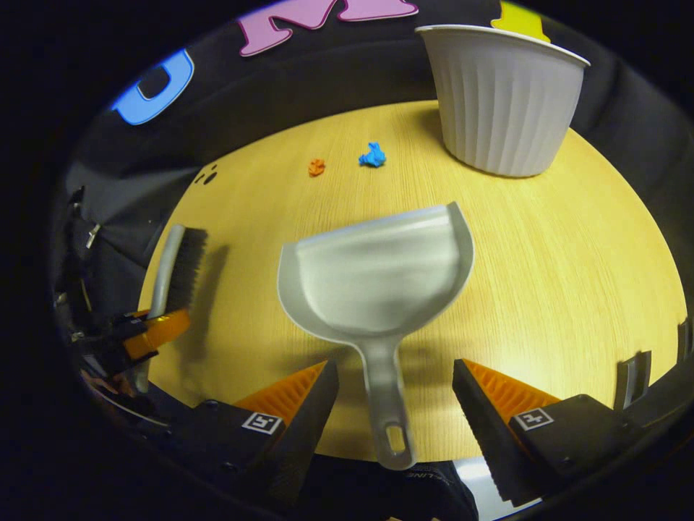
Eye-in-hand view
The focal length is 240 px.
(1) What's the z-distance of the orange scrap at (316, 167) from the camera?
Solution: The orange scrap at (316, 167) sits about 351 mm away.
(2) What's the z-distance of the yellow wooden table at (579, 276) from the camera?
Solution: The yellow wooden table at (579, 276) sits about 152 mm away.
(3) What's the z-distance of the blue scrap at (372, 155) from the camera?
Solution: The blue scrap at (372, 155) sits about 310 mm away.
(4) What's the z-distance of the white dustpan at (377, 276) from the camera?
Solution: The white dustpan at (377, 276) sits about 232 mm away.
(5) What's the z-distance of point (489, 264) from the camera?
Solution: Point (489, 264) sits about 200 mm away.
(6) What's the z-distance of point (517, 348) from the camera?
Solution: Point (517, 348) sits about 153 mm away.
